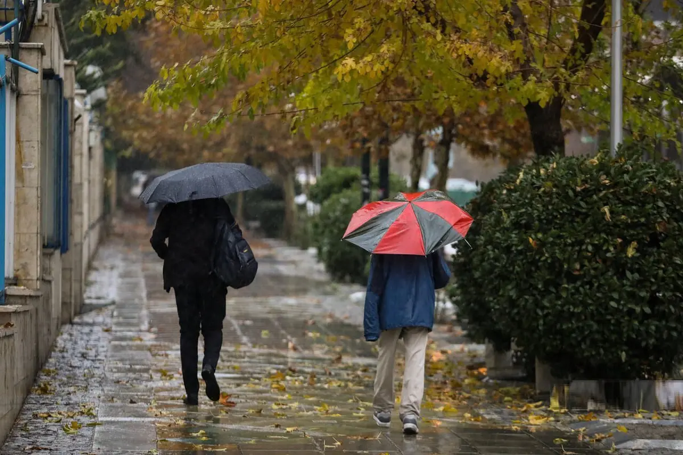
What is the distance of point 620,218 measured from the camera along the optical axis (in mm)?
17266

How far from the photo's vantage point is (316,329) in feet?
98.8

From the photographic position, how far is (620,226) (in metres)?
17.4

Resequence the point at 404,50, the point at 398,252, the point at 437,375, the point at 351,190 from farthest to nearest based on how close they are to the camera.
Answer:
the point at 351,190 > the point at 437,375 > the point at 404,50 > the point at 398,252

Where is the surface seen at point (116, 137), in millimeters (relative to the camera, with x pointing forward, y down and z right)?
(71875, -2922, -7272)

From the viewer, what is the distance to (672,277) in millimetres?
17125

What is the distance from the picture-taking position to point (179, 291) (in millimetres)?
17062

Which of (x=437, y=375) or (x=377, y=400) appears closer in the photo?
(x=377, y=400)

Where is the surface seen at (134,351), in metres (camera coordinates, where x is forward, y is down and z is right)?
(23.86, 1.33, -2.23)

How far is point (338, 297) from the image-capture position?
3931 cm

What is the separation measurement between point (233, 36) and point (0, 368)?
562 centimetres

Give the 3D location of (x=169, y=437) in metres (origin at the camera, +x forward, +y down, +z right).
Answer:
(14.87, 1.41, -1.15)

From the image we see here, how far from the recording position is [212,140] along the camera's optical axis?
6762 centimetres

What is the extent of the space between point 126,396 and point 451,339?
11.2 metres

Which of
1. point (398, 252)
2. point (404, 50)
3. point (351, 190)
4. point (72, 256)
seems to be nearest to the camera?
point (398, 252)

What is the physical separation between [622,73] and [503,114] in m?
2.32

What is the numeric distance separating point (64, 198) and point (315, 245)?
26049 mm

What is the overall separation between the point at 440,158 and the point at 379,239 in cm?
1869

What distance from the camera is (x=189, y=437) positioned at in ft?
48.9

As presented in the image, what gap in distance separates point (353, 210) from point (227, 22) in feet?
83.5

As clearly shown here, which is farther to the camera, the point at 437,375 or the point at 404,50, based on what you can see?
the point at 437,375

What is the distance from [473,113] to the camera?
29.6 m

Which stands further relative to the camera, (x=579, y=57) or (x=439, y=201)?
(x=579, y=57)
